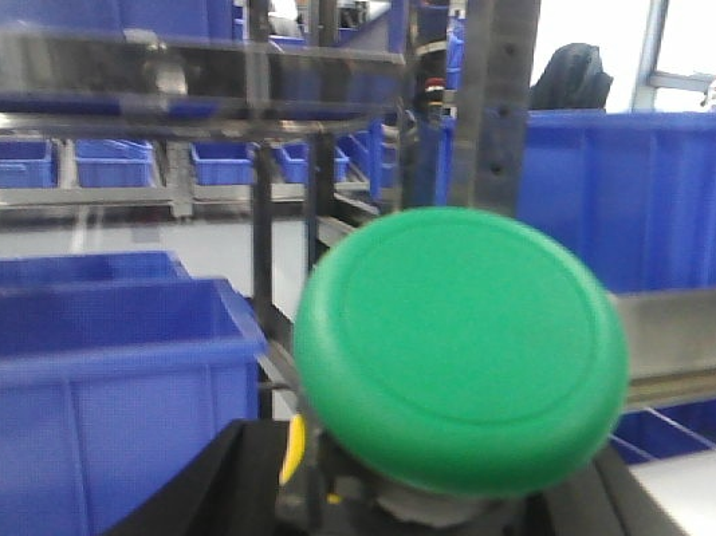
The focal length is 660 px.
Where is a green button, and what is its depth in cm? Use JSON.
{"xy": [461, 354], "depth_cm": 7.7}
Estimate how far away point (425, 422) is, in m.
0.072
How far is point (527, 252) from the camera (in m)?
0.087
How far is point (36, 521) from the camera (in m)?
0.512
